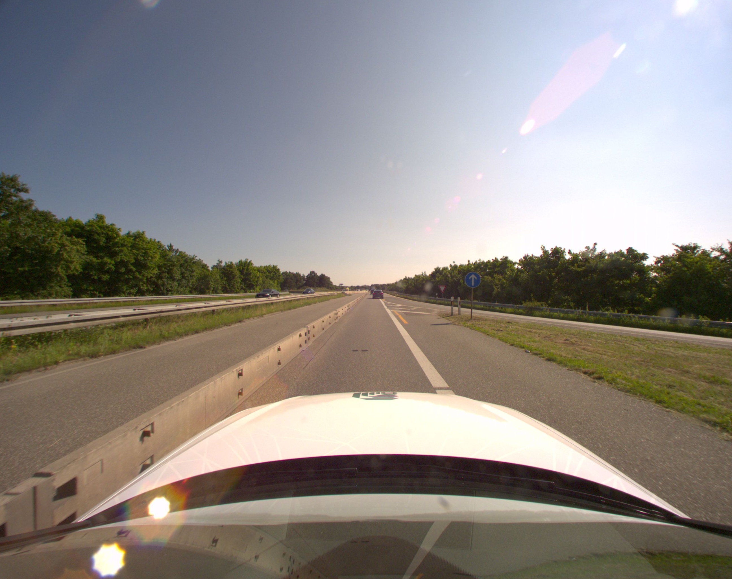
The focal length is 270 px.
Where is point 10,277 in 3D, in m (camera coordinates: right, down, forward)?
(-31.90, -0.91, 24.21)

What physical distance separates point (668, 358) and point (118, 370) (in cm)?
1116

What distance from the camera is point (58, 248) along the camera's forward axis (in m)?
21.1

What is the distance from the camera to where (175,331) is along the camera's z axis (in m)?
9.14

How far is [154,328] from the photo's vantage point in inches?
373

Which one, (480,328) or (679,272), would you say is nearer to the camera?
(480,328)

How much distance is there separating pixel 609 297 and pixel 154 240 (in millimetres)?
49608

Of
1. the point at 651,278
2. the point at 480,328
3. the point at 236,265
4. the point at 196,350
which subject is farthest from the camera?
the point at 236,265

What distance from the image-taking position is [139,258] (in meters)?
28.3

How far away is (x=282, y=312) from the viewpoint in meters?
18.4

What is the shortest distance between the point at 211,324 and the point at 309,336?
5807 millimetres

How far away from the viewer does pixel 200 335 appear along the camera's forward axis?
30.9 feet

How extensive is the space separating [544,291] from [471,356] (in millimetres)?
25997

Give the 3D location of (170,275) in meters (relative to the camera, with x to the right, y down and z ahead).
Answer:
(-25.42, -1.56, 34.68)

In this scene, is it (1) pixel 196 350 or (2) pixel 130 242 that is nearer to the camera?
(1) pixel 196 350

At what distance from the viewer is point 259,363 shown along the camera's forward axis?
4302mm

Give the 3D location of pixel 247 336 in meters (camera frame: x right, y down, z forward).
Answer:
(-4.14, 1.59, 9.19)

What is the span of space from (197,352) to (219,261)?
66965 mm

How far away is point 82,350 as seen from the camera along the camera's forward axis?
6264 mm

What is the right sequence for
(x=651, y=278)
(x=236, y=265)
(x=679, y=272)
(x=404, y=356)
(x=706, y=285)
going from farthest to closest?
(x=236, y=265), (x=651, y=278), (x=679, y=272), (x=706, y=285), (x=404, y=356)

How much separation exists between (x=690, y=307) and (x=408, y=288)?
199 ft

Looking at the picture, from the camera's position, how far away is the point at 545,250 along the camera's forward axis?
1132 inches

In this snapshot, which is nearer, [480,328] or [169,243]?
[480,328]
